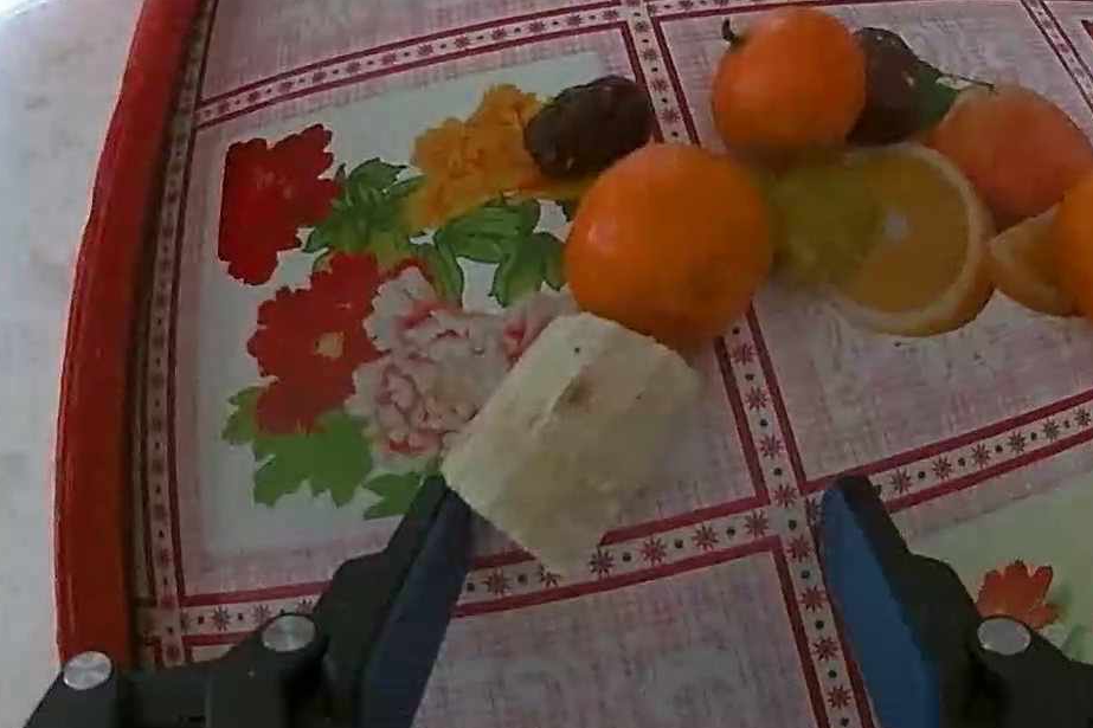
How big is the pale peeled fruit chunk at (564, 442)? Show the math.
Actual size ≈ 3.5 cm
Endpoints: (500, 529), (643, 336)
Size in pixels = √((643 - 500)² + (529 - 336)²) = 240 px
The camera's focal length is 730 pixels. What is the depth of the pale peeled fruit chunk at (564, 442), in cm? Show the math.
Depth = focal length × actual size / size in pixels = 730 × 3.5 / 240 = 10.6 cm
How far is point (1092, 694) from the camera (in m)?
0.066
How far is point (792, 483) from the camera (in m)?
0.127
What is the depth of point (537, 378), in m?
0.106
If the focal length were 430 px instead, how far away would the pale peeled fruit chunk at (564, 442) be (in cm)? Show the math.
Depth = focal length × actual size / size in pixels = 430 × 3.5 / 240 = 6.3 cm
